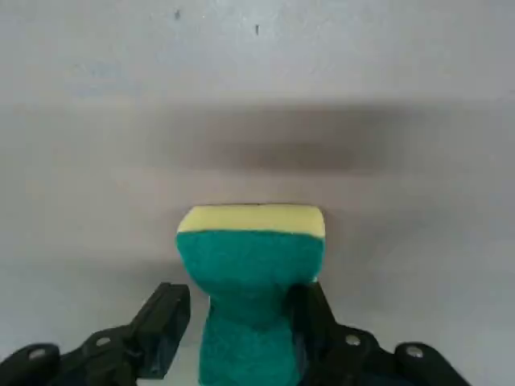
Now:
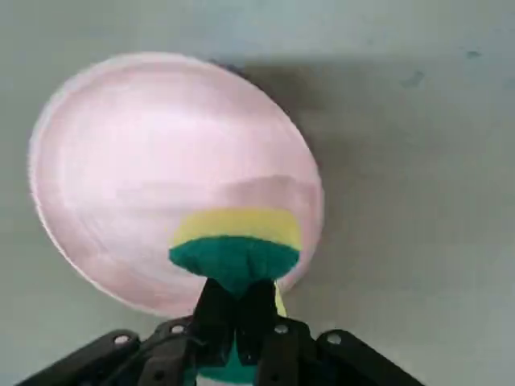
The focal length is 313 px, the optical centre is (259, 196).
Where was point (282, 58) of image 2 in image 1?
out of view
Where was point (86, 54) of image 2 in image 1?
out of view
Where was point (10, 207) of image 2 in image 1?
out of view
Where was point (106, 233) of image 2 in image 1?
out of view
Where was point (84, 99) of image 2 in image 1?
out of view
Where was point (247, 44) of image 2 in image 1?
out of view
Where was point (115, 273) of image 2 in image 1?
out of view
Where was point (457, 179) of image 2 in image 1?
out of view
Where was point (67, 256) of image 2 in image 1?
out of view
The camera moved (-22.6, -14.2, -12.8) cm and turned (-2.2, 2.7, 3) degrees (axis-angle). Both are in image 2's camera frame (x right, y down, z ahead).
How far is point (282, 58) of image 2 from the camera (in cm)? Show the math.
Match in image 1: out of view, so can't triangulate
Estimated depth ≈ 19.3 cm
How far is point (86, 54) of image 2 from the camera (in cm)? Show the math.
Match in image 1: out of view, so can't triangulate
Estimated depth ≈ 19.8 cm
